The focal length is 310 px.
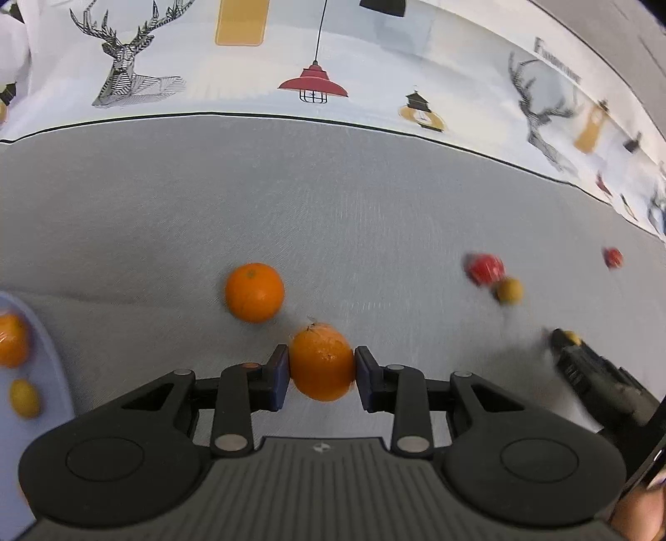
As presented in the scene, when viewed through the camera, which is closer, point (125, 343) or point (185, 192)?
point (125, 343)

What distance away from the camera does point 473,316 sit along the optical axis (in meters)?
0.236

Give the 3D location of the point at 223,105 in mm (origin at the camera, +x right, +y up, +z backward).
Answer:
(-108, 183, -281)

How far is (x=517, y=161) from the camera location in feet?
1.155

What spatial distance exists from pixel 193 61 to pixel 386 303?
1.165ft

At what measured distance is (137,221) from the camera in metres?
0.209

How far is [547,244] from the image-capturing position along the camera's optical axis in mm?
298

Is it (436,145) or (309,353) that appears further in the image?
(436,145)

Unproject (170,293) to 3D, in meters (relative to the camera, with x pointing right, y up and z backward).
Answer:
(-0.105, -0.011, -0.194)

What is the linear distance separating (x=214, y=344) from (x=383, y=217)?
0.551 ft

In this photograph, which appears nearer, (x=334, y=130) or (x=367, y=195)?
(x=367, y=195)

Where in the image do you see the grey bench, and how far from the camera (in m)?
(166, 217), 0.216 m

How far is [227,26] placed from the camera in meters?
0.270

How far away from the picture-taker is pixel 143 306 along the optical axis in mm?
185

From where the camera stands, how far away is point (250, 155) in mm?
258

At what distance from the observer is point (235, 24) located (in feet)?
0.889

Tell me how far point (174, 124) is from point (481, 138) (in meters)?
0.374

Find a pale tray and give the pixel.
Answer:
(50, 366)

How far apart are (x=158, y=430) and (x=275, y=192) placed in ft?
0.705
